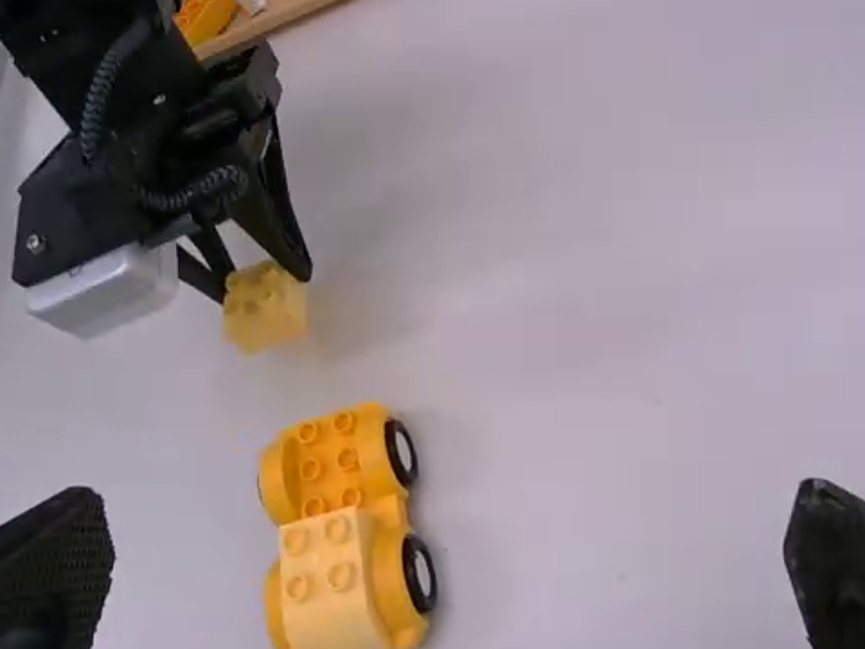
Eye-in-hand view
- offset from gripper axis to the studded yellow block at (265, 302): left 3.1 in, down 3.1 in
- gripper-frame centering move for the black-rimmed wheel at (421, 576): left 0.3 in, down 5.7 in
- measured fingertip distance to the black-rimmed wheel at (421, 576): 7.3 in
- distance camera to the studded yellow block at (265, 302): 12.3 in
